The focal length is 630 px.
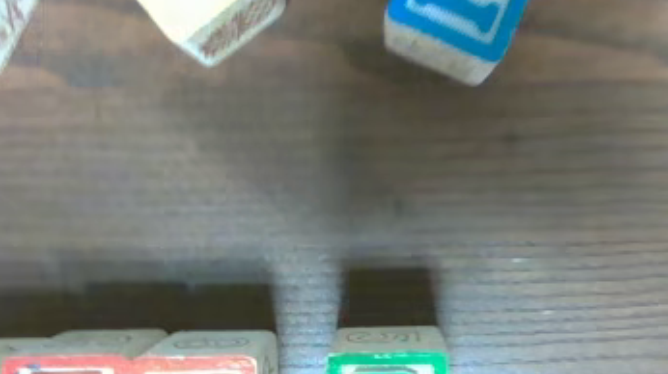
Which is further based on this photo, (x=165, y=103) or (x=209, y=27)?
(x=165, y=103)

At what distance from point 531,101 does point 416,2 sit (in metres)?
0.05

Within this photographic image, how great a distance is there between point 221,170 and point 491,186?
0.08 metres

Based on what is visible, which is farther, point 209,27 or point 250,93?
point 250,93

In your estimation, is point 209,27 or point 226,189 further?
point 226,189

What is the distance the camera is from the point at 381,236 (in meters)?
0.18

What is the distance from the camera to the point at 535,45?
0.18 meters

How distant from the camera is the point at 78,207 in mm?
188

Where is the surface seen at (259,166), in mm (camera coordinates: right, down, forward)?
(-21, -6, 184)

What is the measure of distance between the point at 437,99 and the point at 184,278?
0.09 meters

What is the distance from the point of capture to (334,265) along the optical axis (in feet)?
0.60

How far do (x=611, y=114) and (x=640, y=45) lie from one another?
0.02m

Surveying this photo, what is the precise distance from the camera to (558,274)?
17.7 cm

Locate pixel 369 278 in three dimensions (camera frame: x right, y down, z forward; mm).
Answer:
(11, 27, 181)

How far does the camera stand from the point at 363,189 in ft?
0.60

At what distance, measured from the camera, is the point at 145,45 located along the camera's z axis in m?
0.19

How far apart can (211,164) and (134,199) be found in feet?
0.08

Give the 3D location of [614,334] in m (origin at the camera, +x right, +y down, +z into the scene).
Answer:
(0.083, 0.044, 0.175)

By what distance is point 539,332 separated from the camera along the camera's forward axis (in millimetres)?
177

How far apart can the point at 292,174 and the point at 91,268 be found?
0.06 m

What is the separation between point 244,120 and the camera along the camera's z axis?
0.607 feet
